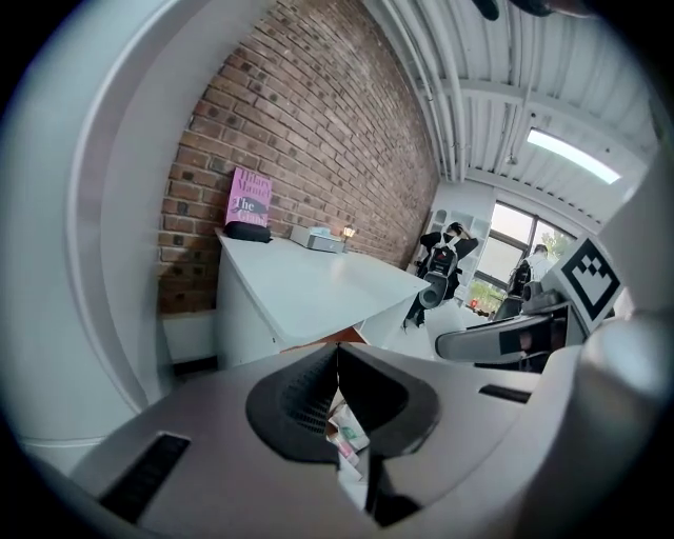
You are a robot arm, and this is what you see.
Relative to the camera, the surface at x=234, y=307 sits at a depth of 0.383 metres.
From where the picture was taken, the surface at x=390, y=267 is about 1.138 metres away.
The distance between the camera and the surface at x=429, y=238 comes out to 2.071 metres.
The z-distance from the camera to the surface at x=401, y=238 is 2.144 metres.
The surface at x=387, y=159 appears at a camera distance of 1.164 metres.
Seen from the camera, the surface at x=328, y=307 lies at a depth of 0.273 metres.
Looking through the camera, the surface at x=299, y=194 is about 0.755 metres away.
